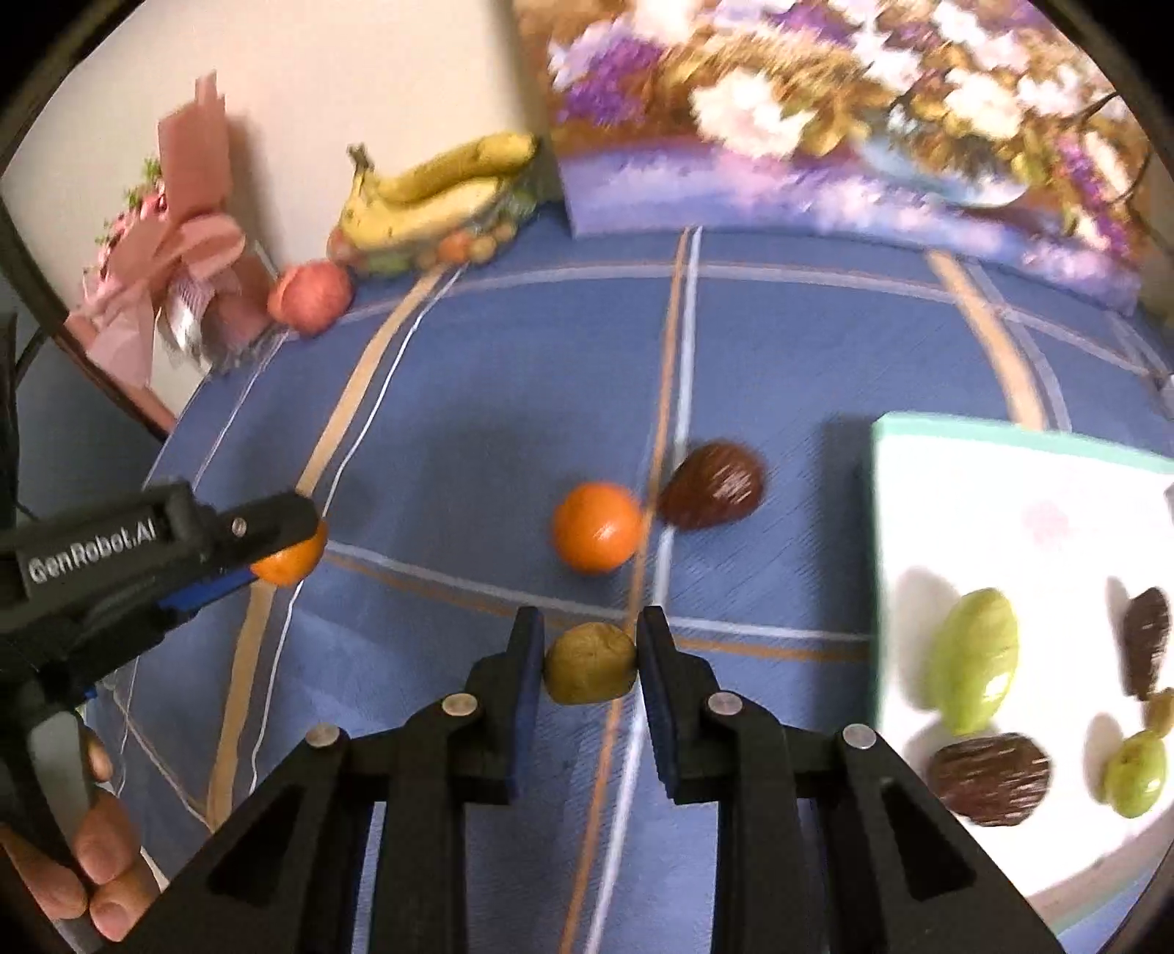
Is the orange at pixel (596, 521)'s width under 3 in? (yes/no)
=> yes
